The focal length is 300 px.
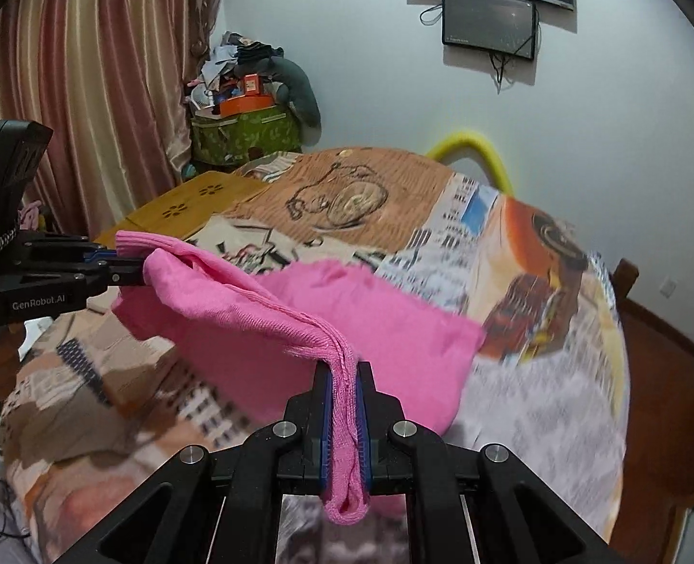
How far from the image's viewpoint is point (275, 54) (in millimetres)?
1277

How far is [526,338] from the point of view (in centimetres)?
27.7

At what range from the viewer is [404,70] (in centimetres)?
114.2

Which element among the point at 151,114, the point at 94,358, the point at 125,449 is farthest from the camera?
the point at 151,114

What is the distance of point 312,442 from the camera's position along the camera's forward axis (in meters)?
0.074

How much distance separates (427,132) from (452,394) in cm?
137.3

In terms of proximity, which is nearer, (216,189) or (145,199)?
(216,189)

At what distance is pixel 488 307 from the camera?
31.2 centimetres

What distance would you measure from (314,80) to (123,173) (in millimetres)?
1192

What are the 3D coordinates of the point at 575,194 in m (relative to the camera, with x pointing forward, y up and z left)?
(1.004, 0.411, -1.028)

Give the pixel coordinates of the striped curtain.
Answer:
(83, 87)

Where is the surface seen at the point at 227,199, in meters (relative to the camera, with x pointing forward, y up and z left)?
(0.756, 0.231, 0.326)

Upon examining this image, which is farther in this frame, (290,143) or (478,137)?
(290,143)

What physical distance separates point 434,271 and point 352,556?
32.4cm

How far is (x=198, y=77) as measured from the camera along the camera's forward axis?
1416mm

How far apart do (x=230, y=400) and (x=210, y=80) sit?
1931 millimetres

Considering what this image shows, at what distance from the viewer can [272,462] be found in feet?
0.206

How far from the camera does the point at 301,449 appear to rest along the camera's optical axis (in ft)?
0.233

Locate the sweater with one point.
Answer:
(347, 327)
